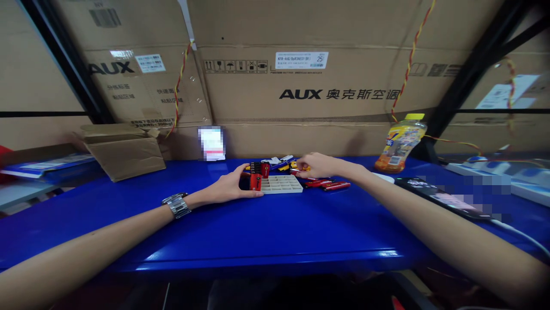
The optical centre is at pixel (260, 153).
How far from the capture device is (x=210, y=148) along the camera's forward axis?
1.724 feet

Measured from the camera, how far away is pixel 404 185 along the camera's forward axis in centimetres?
31.9

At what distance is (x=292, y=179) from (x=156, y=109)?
0.51m

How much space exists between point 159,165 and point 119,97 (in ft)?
0.97

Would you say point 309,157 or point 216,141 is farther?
point 216,141

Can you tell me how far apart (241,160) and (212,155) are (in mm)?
114

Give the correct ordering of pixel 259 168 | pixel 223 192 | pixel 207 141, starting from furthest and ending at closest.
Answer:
pixel 207 141
pixel 259 168
pixel 223 192

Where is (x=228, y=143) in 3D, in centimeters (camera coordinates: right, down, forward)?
(-12.4, -5.4, 51.6)

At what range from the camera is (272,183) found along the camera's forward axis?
33.0 cm

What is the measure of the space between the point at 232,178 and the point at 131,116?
45.6 centimetres

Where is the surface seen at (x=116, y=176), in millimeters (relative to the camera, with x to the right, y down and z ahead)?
(-391, 82, 362)

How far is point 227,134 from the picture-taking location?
0.50 m

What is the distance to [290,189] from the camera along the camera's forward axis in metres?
0.31

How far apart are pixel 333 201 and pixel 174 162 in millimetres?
528

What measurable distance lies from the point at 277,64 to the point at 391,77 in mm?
349

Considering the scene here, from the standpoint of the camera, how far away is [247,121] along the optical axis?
1.554 feet

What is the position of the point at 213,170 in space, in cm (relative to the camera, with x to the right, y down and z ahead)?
(-17.5, 8.1, 49.8)

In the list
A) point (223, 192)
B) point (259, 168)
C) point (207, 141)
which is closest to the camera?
point (223, 192)

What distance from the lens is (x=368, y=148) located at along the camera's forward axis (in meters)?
0.54

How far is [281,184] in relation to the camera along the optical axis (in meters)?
0.33

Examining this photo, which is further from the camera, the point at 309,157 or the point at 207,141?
the point at 207,141

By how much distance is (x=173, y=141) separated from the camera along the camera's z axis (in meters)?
0.48
